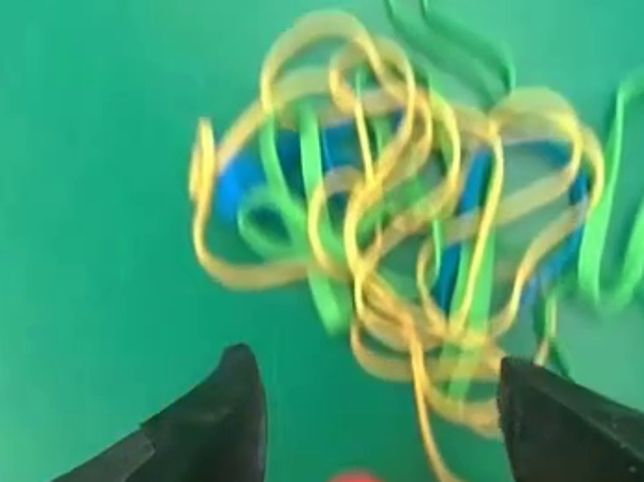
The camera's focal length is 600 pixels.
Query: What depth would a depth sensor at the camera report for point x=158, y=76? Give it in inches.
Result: 8.7
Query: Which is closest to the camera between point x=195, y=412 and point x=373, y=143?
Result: point x=195, y=412
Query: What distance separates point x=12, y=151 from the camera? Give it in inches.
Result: 9.0
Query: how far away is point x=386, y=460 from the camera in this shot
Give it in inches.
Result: 7.8
